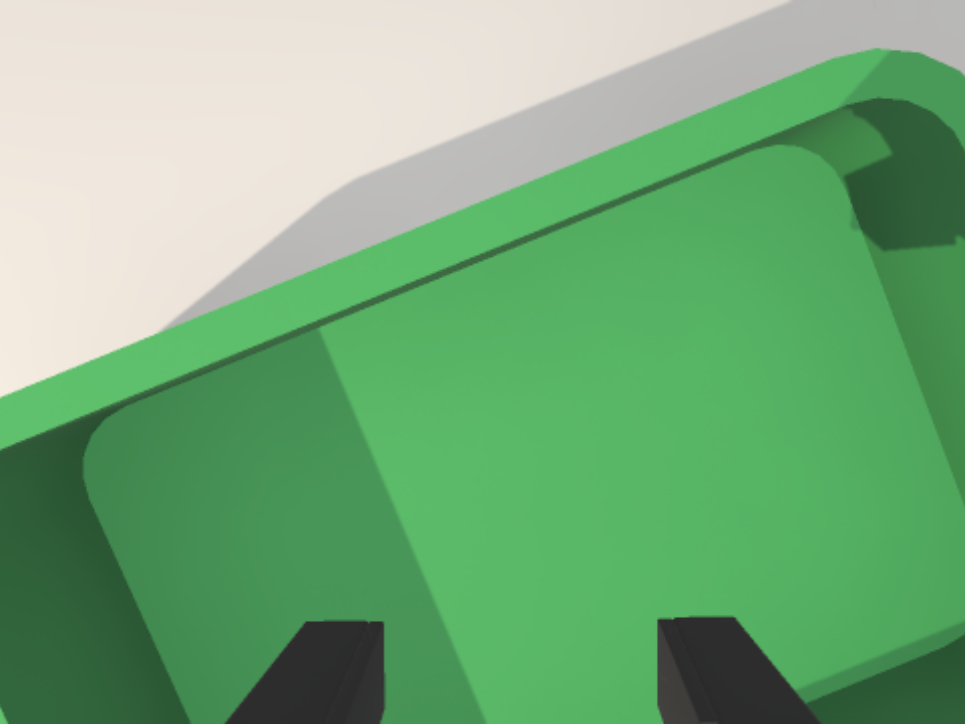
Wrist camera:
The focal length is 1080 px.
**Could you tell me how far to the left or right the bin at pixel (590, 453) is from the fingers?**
0.016 metres to the right

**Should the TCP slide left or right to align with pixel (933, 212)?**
Right

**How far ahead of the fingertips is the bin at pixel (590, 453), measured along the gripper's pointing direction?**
Roughly 0.105 metres

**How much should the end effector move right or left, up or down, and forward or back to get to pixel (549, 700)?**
0.007 metres to the right / 0.047 metres down / 0.105 metres forward

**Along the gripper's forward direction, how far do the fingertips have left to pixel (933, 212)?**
Roughly 0.063 metres

